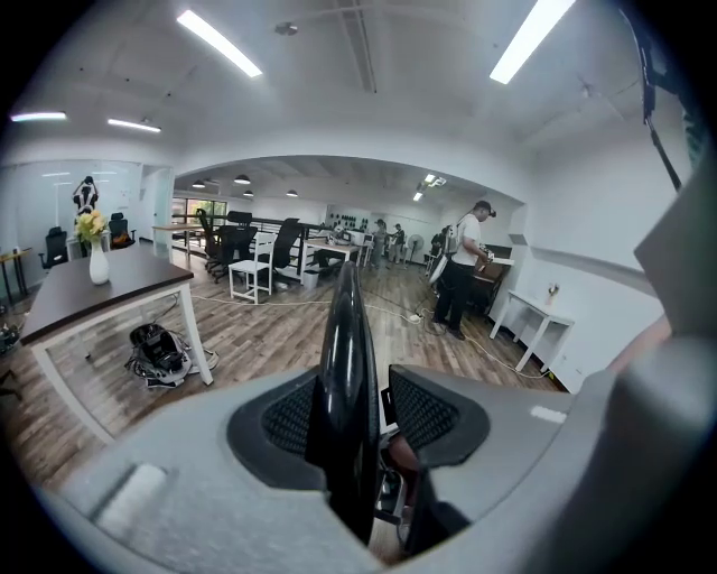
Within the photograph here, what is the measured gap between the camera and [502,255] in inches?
103.22

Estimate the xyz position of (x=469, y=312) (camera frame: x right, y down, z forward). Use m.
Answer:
(2.263, 0.582, 3.014)

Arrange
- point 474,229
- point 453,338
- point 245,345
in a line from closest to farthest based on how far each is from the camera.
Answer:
point 245,345 → point 474,229 → point 453,338

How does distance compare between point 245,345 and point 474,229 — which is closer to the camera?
point 245,345

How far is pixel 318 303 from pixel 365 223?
355.0 centimetres

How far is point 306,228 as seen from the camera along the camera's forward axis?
285.0 cm

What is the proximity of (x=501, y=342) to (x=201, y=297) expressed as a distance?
4.295m

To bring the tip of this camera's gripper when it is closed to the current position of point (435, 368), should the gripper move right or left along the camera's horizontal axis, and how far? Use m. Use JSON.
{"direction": "right", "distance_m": 0.733}

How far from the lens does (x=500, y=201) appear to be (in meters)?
2.665

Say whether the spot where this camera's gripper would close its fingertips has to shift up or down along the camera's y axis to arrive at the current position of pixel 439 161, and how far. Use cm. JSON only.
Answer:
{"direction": "up", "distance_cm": 186.2}

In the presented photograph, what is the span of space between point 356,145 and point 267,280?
102.85 inches

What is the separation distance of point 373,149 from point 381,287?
2551 millimetres

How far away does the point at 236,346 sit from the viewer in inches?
48.23

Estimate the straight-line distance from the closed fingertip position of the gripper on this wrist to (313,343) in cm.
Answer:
155.6

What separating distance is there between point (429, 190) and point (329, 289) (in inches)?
167.51

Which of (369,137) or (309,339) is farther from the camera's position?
(369,137)

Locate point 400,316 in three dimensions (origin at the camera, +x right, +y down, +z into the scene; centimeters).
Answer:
(62.6, 48.6, 239.0)

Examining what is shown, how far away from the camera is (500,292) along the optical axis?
8.399 ft

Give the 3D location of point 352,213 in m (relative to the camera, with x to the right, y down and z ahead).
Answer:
(-0.157, -2.153, 4.983)

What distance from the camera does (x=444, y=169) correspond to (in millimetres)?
2075

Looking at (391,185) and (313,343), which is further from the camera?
(391,185)

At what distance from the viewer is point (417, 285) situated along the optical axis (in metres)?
4.286

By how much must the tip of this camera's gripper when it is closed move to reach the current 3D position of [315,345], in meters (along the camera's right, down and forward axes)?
(-0.399, 0.529, 1.384)

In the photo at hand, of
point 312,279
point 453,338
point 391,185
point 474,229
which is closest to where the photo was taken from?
point 474,229

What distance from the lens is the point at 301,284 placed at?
286.1cm

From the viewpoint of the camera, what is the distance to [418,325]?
221.5 cm

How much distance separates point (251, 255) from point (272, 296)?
0.789 meters
